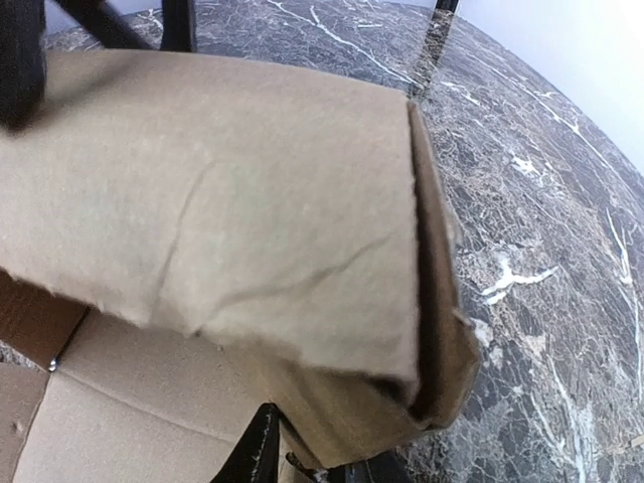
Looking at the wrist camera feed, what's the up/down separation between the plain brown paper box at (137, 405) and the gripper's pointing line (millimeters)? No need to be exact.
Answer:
19 millimetres down
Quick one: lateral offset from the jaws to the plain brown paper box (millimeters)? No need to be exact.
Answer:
69 millimetres left
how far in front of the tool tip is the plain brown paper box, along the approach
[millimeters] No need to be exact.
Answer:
about 12 millimetres
